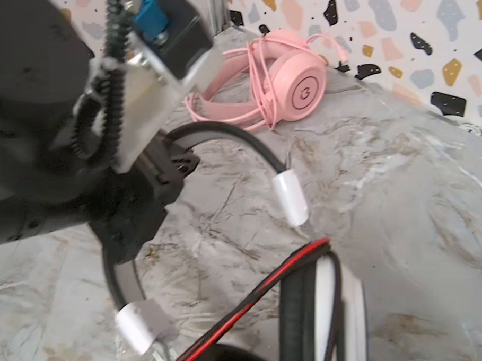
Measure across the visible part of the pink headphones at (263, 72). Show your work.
Physical size ≈ 14.5 cm
Opposite edges: (250, 42), (284, 120)
Size in the image = sqrt((284 - 250)^2 + (120 - 42)^2) = 85 px
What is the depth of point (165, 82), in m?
0.194
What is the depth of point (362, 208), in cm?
47.4
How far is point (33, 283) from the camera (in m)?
0.444
